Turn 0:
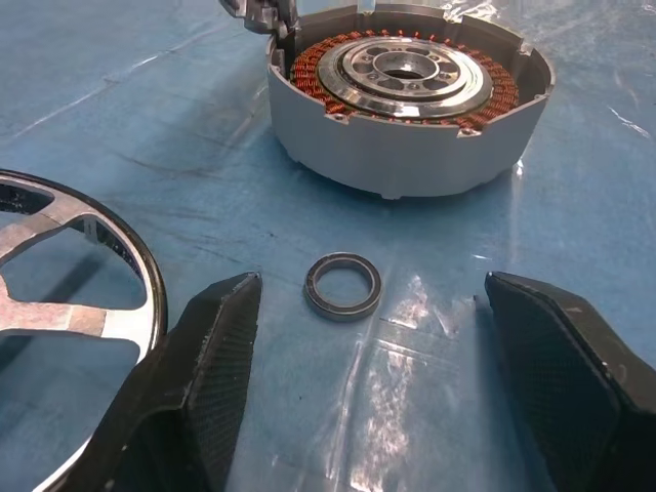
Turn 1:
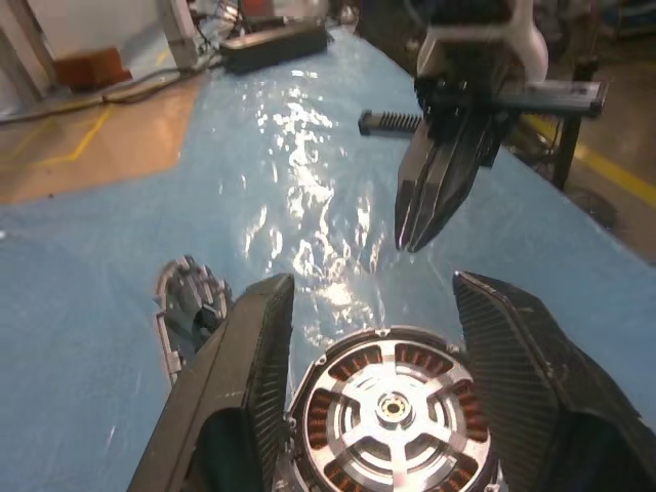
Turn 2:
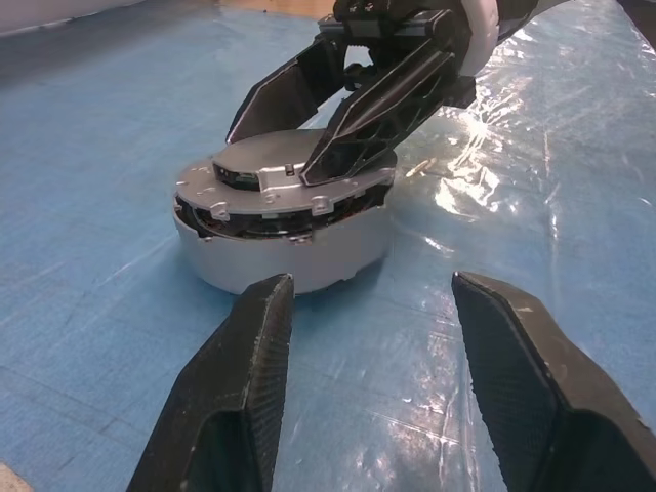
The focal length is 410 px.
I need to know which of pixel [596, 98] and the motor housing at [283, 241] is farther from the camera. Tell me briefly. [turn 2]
For pixel [596, 98] versus the motor housing at [283, 241], the deeper object is pixel [596, 98].
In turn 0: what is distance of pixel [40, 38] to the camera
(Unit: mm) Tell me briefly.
The depth of pixel [40, 38] is 215 mm.
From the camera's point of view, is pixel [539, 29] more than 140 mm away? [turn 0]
yes
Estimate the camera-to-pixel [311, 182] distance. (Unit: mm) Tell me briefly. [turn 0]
From the lens, pixel [311, 182] is about 136 mm away.
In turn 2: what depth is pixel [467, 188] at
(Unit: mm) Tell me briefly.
Pixel [467, 188] appears at a camera distance of 235 mm.
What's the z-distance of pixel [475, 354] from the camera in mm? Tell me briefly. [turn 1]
The z-distance from the camera to pixel [475, 354] is 95 mm.
